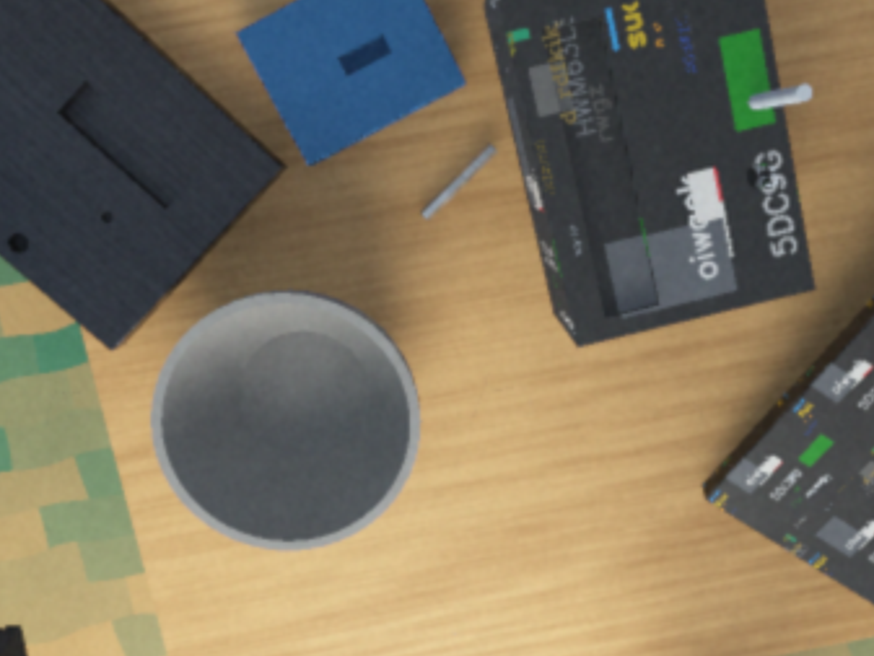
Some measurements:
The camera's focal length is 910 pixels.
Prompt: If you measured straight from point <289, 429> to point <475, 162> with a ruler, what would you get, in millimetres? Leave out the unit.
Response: 142

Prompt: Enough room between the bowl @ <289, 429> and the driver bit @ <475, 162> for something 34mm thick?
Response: yes

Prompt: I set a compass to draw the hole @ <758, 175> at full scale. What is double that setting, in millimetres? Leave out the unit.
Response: 9

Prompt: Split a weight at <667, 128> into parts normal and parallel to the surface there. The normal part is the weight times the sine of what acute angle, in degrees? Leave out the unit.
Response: 90

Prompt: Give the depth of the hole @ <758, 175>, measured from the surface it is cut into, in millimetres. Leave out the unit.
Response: 4

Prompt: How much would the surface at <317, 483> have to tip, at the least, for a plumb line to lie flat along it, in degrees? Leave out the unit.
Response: 36

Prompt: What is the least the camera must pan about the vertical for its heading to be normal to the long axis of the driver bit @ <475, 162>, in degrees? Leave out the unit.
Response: 45

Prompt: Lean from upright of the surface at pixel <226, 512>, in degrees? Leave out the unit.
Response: 7

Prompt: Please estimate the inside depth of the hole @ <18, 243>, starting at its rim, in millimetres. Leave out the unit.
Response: 7

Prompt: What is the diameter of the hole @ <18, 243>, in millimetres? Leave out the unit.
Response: 8

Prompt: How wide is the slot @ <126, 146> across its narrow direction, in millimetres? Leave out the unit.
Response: 17

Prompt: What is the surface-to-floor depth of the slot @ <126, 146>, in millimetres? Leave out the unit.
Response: 7

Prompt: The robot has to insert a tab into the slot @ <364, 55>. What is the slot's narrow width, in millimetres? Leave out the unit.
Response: 8

